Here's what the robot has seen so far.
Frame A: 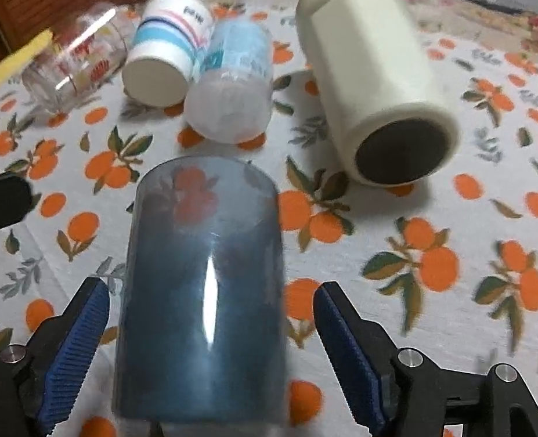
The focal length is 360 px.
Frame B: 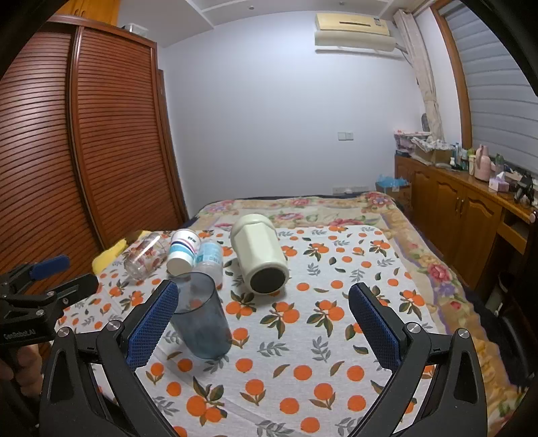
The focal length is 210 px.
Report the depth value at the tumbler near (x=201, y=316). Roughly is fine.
19 cm
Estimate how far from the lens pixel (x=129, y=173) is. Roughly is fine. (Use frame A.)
23 cm
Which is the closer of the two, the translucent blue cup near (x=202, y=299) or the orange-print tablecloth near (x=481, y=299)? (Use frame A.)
The translucent blue cup
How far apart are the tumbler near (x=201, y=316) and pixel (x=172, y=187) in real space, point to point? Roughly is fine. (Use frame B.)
141 cm
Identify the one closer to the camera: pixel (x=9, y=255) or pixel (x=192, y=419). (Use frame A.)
Pixel (x=192, y=419)
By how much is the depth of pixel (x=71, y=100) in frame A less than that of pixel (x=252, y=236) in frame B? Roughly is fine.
8 cm
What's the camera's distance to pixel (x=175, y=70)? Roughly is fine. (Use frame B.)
186 cm
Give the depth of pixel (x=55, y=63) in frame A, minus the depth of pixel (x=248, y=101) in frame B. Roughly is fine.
-173 cm
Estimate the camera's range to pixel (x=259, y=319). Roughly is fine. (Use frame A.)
12 cm
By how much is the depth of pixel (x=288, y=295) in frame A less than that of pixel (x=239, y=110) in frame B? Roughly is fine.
186 cm
